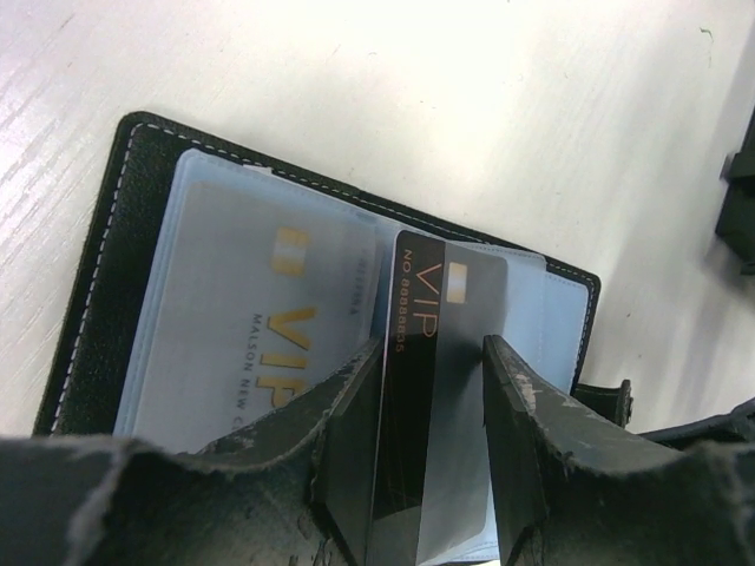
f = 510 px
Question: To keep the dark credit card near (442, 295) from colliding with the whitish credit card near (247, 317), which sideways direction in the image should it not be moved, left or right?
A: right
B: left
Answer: B

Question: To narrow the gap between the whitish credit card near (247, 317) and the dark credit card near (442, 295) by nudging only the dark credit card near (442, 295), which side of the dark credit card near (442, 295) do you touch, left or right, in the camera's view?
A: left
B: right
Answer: B

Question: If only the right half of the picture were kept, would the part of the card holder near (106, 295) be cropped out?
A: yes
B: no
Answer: A

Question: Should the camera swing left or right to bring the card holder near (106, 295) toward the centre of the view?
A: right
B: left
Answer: B

